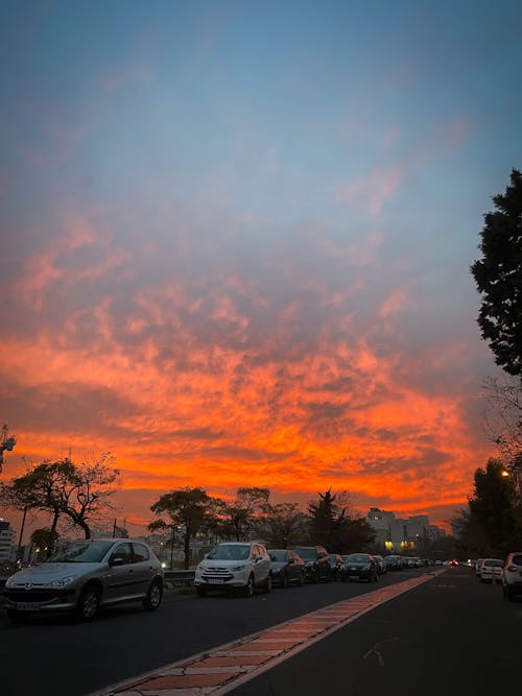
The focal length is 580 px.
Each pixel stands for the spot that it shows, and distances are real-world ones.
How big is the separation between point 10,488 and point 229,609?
103ft

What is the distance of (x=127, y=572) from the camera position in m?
12.7

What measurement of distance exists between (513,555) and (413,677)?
16.1 meters

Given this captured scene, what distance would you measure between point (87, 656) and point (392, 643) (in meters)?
4.66

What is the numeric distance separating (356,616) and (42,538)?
34.9 m

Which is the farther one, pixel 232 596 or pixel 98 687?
pixel 232 596

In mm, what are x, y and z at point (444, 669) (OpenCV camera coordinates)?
(2257, 3962, 7102)

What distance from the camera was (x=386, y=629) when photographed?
10797 millimetres

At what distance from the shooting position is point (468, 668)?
7.22m

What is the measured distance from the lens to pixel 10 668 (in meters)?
6.72

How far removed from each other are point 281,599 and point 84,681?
13.2 metres

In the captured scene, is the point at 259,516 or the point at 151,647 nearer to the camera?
the point at 151,647

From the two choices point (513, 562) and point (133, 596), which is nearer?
point (133, 596)

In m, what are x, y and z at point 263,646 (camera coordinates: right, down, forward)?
(0.04, 4.53, 8.75)

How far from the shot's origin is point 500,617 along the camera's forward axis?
45.7 ft

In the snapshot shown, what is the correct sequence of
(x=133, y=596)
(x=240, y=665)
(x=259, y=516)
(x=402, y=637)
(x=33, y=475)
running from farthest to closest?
1. (x=259, y=516)
2. (x=33, y=475)
3. (x=133, y=596)
4. (x=402, y=637)
5. (x=240, y=665)

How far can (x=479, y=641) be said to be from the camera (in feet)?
31.8

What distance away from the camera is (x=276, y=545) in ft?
252

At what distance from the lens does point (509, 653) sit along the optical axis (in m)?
8.39

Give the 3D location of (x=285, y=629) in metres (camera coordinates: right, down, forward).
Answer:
(0.46, 5.26, 10.76)

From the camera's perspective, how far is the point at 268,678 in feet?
21.2

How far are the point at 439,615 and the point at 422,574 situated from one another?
41971mm

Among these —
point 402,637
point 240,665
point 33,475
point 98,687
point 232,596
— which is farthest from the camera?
point 33,475
